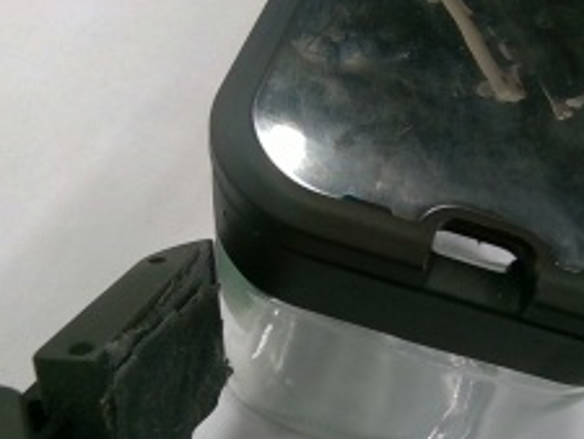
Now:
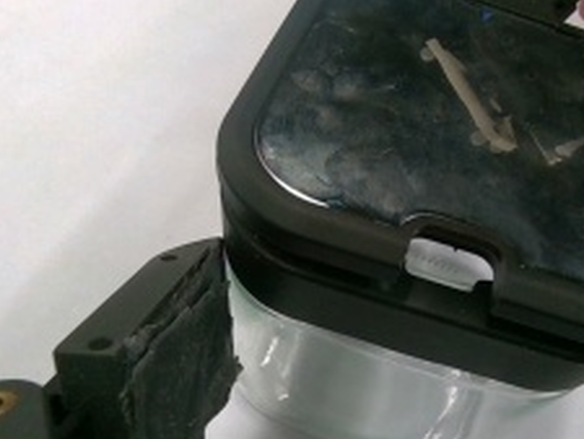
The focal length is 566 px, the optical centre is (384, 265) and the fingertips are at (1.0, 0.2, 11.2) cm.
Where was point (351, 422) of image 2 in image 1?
[348, 419]
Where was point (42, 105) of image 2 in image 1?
[7, 77]
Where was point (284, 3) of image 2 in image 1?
out of view
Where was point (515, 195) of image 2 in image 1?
[546, 181]
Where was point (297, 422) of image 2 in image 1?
[288, 419]
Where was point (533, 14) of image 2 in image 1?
out of view
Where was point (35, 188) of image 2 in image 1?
out of view
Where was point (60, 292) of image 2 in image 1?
[30, 280]
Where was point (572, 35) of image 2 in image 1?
out of view
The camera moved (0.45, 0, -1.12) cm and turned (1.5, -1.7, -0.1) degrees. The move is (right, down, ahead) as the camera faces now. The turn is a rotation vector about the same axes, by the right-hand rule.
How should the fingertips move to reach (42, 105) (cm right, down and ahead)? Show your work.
In image 1: (7, 77)
Lens distortion: small
Without the rotation = (7, 77) rotated by (-1.5, 1.7, 0.1) degrees = (34, 96)
Disparity in y = 96 - 105 = -9 px, too small to triangulate
Depth by eye ~ 18.6 cm
Right of the camera ~ -11.4 cm
Down from the camera ~ -5.3 cm
Offset = (right, down, depth) - fingertips = (-11.4, -5.3, 18.6) - (1.0, 0.2, 11.2) = (-12.4, -5.5, 7.4) cm
Is that point where the fingertips would close? no
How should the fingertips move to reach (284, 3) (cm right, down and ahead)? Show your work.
In image 1: out of view, so can't triangulate
Depth by eye ~ 24.0 cm
Right of the camera = (x - centre x) * depth / focal length = (284 - 384) * 24.0 / 566 = -4.2 cm
Down from the camera = (y - centre y) * depth / focal length = (3 - 265) * 24.0 / 566 = -11.1 cm
Offset = (right, down, depth) - fingertips = (-4.2, -11.1, 24.0) - (1.0, 0.2, 11.2) = (-5.2, -11.3, 12.8) cm
Is that point where the fingertips would close? no
